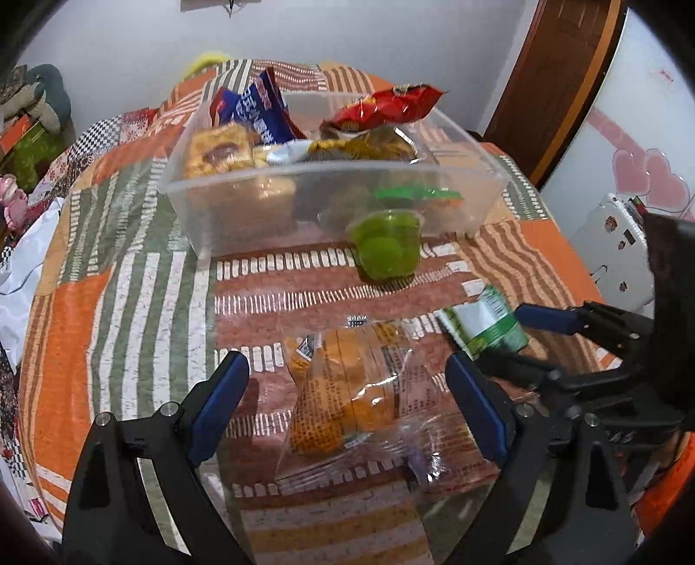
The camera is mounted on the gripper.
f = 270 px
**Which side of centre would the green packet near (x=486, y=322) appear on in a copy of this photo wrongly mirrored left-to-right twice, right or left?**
right

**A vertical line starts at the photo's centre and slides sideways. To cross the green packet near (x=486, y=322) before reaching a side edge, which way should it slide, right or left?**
right

